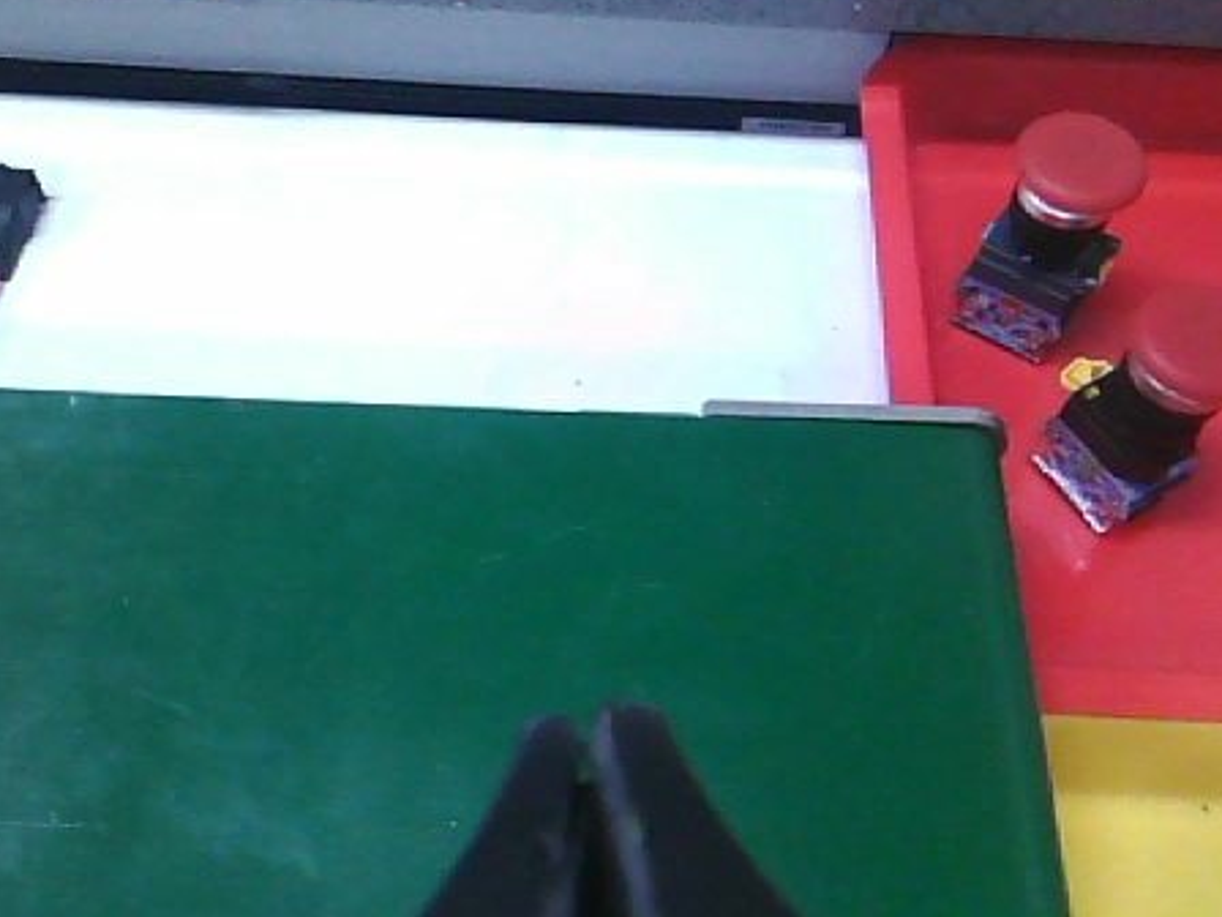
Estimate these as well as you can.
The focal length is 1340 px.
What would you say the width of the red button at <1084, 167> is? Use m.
0.036
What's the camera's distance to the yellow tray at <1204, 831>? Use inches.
14.2
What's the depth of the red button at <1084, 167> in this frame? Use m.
0.384
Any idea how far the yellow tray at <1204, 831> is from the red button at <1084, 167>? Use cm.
18.4
